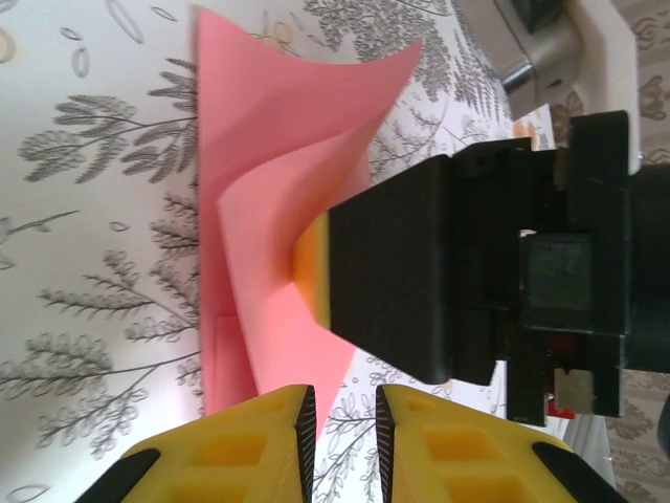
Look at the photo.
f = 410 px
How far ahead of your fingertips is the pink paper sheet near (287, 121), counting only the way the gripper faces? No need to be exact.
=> 10 cm
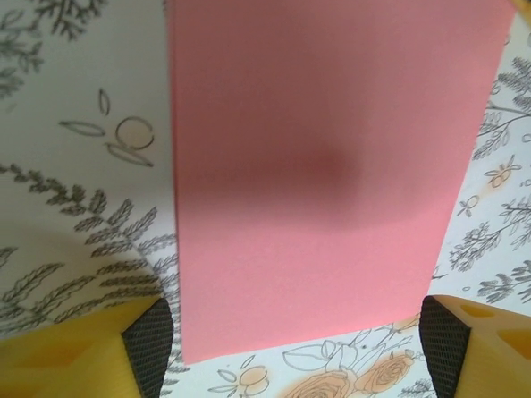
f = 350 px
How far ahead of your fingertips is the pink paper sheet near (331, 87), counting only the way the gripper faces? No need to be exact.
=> 2 cm
